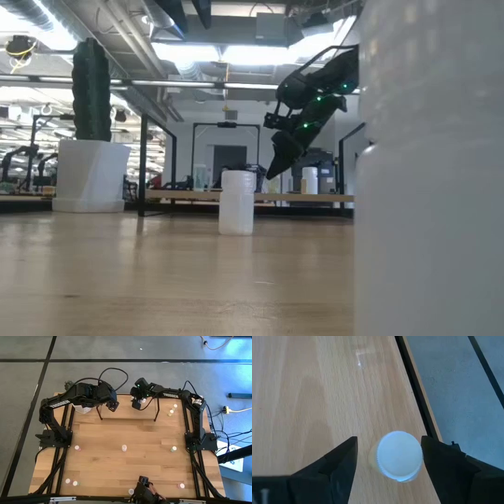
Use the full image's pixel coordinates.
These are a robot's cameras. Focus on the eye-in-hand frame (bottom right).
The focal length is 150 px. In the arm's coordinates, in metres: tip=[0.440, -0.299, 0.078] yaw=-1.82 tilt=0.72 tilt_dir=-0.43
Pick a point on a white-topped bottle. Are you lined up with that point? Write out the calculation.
White-topped bottle: pixel (398, 455)
Going straight down, the gripper lands at: (390, 444)
Gap right in the image ≈ -0.002 m
Gap up in the image ≈ -0.011 m
Image right, in the arm's axes = (cos(yaw), sin(yaw)) = (cos(-1.82), sin(-1.82)) = (-0.247, -0.969)
Image up, in the arm's axes = (-sin(yaw), cos(yaw)) = (0.969, -0.247)
Move = gap right × image right + gap up × image up = -0.002 × (-0.247, -0.969) + (-0.011) × (0.969, -0.247) = (-0.010, 0.005) m
Goal = tip + move = (0.440, -0.299) + (-0.010, 0.005) = (0.430, -0.294) m
Distance to move = √((-0.010)² + 0.005²) = 0.011 m
Lined up (within 0.02 m)? 0.011 < 0.02, so yes
